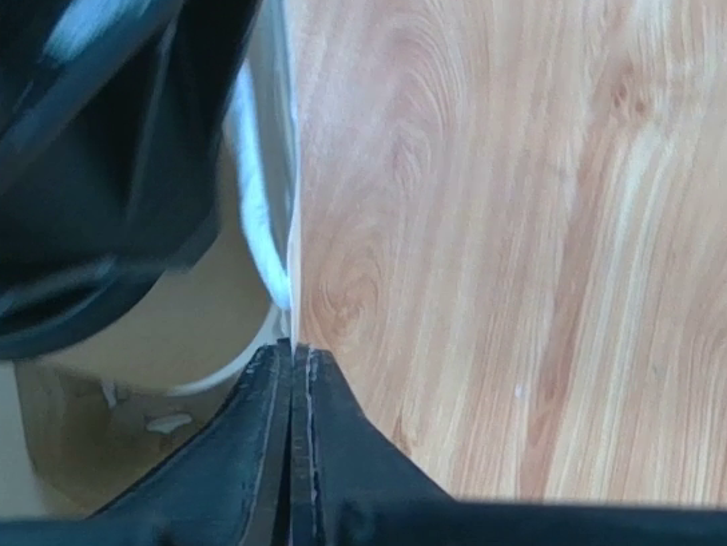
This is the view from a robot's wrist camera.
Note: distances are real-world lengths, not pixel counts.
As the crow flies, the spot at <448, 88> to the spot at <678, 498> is 219 mm.
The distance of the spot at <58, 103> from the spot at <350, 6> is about 348 mm.
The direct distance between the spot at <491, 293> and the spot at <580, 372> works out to 55 mm.
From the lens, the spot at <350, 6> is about 414 mm away.
